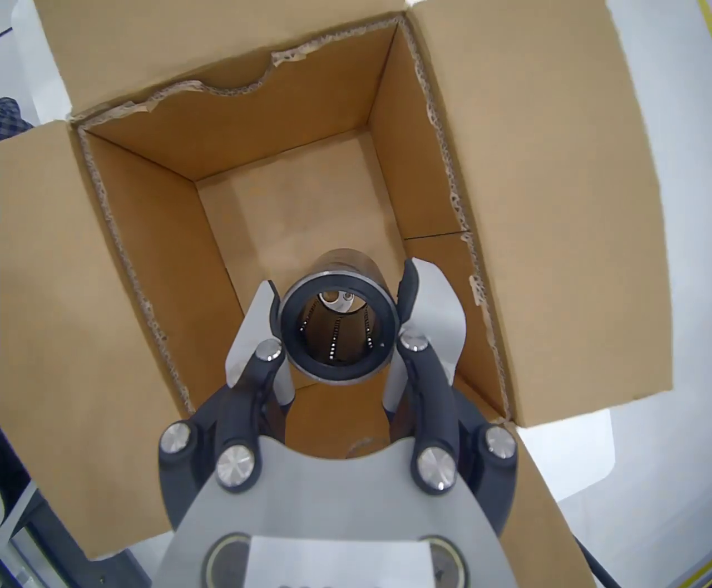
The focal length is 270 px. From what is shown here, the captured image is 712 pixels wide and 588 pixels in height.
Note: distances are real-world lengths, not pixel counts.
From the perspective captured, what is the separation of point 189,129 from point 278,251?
15.1 centimetres

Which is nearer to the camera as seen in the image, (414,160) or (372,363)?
(372,363)

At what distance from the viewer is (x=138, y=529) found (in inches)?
7.13

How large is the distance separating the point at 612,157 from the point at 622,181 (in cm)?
1.6

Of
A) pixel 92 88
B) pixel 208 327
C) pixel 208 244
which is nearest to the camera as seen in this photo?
pixel 92 88

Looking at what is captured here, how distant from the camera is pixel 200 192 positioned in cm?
30.8

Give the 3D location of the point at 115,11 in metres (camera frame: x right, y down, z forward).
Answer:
(-0.143, -0.166, 0.140)

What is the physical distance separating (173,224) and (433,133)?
233 millimetres

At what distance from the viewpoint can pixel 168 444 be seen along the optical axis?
0.222 feet

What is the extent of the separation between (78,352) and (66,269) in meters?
0.055

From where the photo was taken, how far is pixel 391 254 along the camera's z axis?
1.093 feet

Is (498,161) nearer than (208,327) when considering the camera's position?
Yes

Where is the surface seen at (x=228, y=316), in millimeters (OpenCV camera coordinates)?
(-129, 37, 285)

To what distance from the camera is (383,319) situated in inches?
4.47

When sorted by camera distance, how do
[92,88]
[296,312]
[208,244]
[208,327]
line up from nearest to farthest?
1. [296,312]
2. [92,88]
3. [208,327]
4. [208,244]

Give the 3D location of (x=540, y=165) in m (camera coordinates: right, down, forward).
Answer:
(0.123, -0.074, 0.160)

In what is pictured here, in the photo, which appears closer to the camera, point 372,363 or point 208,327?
point 372,363

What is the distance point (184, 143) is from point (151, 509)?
11.64 inches

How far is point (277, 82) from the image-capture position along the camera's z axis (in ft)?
0.618

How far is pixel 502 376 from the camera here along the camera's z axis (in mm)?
195

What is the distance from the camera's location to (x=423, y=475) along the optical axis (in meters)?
0.054

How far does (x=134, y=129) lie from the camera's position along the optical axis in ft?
0.604

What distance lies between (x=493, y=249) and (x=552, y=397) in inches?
4.74
